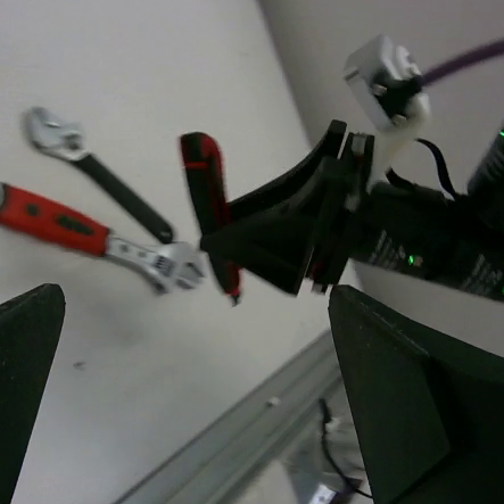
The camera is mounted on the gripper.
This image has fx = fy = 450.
Figure out the distance from the fingertips to the black-handled wrench at (101,175).
=> 31.9 cm
Along the approach direction, how far is the red-handled adjustable wrench at (51,220) past the fingertips?
=> 17.6 cm
Left or right of the claw is the red-handled adjustable wrench at (51,220)?
=> left
